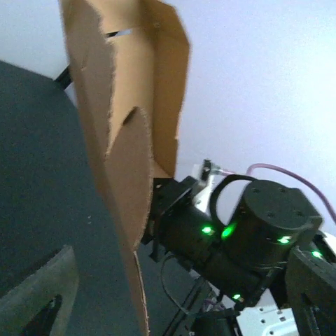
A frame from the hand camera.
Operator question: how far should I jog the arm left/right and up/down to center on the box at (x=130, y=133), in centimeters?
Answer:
2.0 cm to the left and 3.9 cm up
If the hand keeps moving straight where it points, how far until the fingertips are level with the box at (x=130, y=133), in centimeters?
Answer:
2.7 cm
